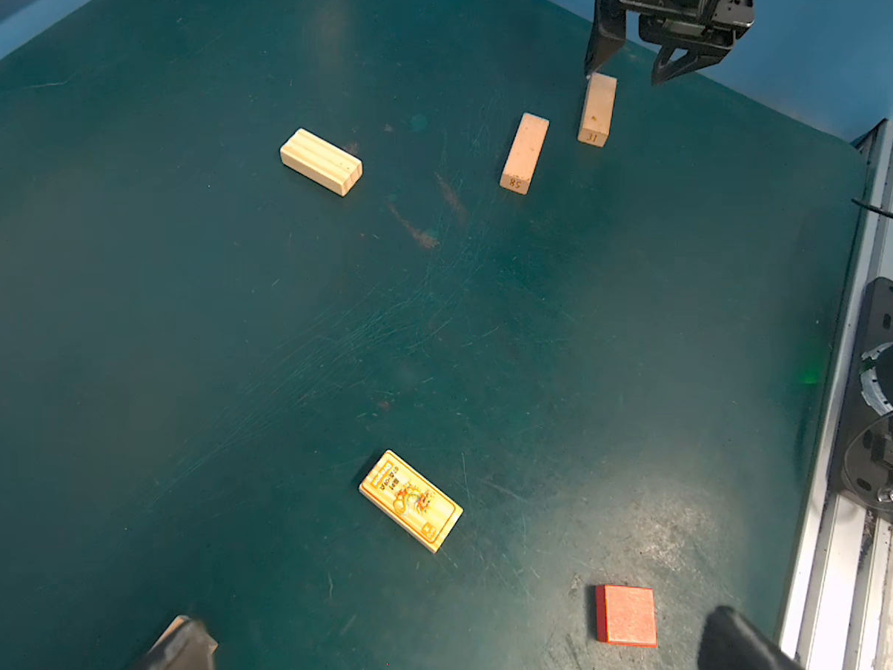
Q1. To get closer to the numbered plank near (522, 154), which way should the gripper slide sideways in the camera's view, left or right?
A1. right

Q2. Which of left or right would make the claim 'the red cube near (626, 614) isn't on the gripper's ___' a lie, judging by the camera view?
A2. right

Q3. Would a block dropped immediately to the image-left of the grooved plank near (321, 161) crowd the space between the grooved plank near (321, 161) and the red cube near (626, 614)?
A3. no

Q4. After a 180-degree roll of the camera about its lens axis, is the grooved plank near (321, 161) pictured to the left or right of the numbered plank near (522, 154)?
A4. right

